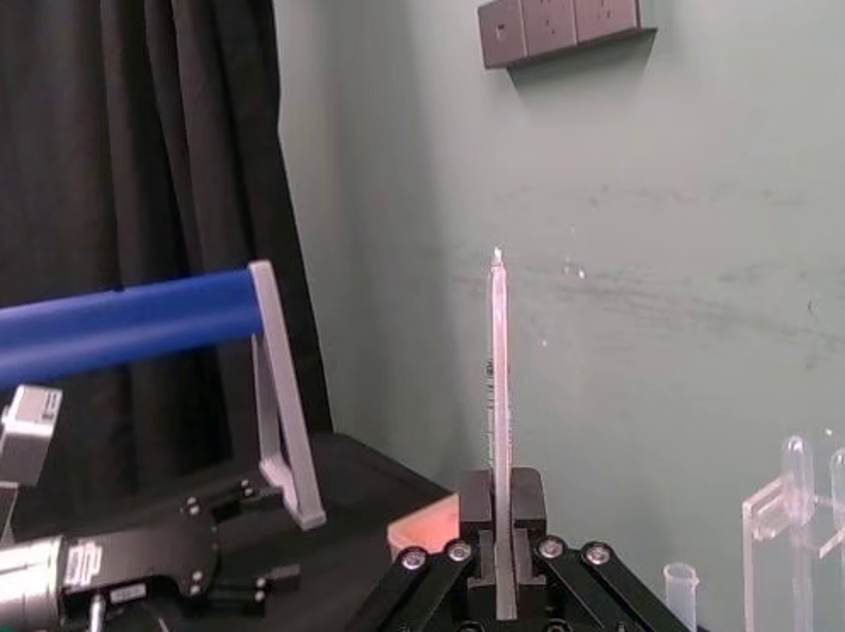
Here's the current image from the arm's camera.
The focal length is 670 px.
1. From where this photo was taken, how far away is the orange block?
The orange block sits about 57.6 centimeters away.
